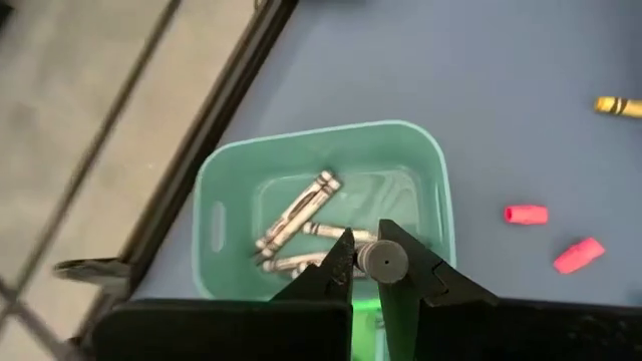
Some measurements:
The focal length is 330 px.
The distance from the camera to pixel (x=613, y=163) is 0.200 m.
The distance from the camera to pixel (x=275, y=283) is 0.245 m.
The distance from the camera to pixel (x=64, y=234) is 1.410 m.
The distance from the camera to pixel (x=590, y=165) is 0.204 m.
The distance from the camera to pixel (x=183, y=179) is 0.273 m.
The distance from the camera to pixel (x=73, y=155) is 1.474 m.
